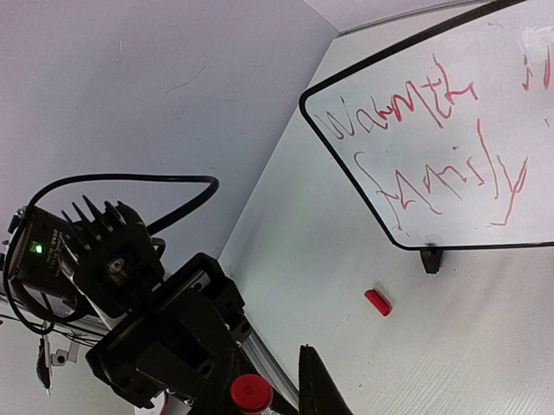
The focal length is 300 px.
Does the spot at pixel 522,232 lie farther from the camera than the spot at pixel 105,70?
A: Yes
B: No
B: No
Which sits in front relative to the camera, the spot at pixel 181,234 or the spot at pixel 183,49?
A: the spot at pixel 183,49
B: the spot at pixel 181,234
A: the spot at pixel 183,49
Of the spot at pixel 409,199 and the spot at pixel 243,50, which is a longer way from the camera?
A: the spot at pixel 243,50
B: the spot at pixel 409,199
A: the spot at pixel 243,50
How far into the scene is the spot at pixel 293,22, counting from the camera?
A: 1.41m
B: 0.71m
B: 0.71m
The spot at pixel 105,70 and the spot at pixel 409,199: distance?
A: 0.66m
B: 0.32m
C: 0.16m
A: 0.66m
